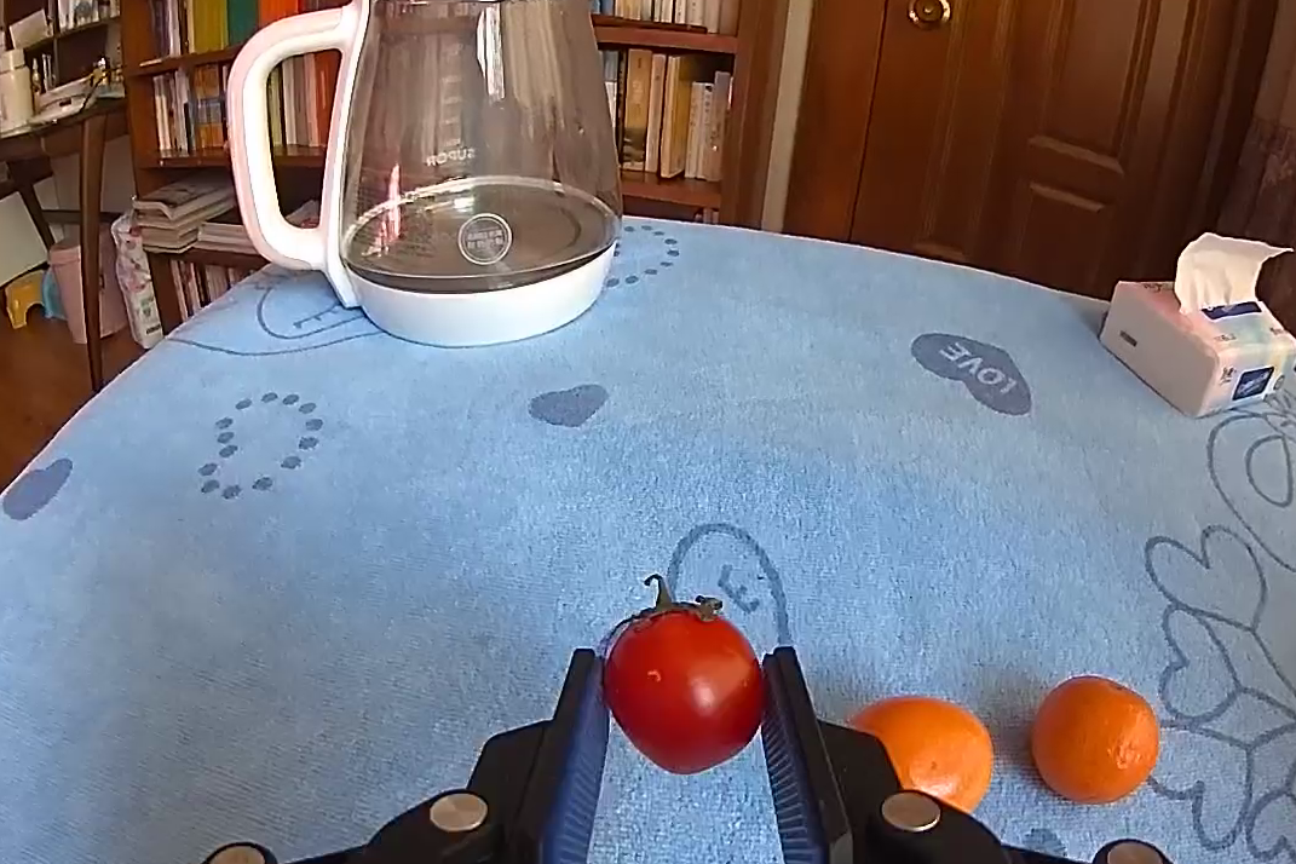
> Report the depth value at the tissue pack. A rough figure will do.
34cm
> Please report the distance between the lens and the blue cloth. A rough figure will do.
23cm
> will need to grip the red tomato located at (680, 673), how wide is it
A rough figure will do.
3cm
